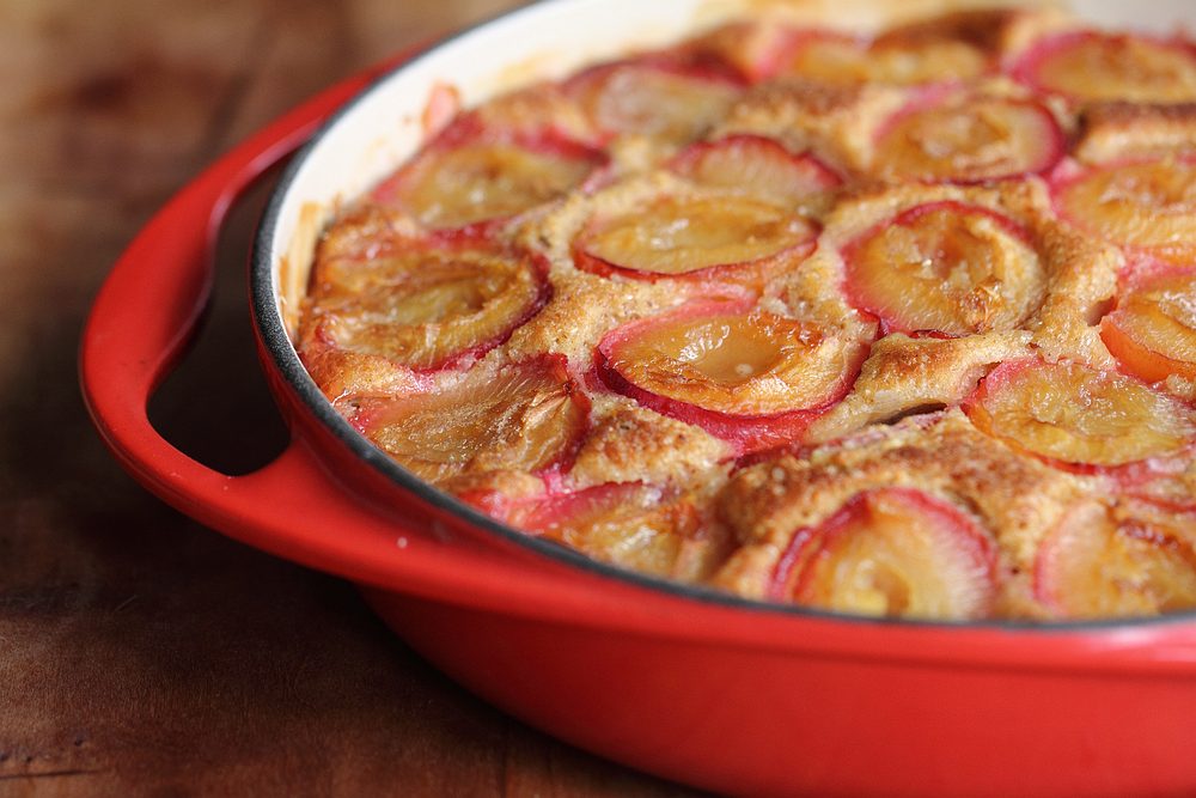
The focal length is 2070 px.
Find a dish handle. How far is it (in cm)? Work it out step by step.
Location: (294, 480)
Endpoints: (136, 241), (481, 604)
Size in the image = sqrt((481 - 136)^2 + (604 - 241)^2) = 501 px
Actual size ≈ 7.8 cm
Distance from the camera = focal length * actual size / size in the image = 2070 * 7.8 / 501 = 32.2 cm
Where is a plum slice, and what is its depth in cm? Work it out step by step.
Location: (731, 370)
Endpoints: (595, 358), (850, 379)
Size in the image = sqrt((850 - 595)^2 + (379 - 358)^2) = 256 px
Actual size ≈ 4.4 cm
Distance from the camera = focal length * actual size / size in the image = 2070 * 4.4 / 256 = 35.6 cm
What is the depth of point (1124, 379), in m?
0.349
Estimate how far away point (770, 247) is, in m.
0.383
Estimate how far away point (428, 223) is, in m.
0.417
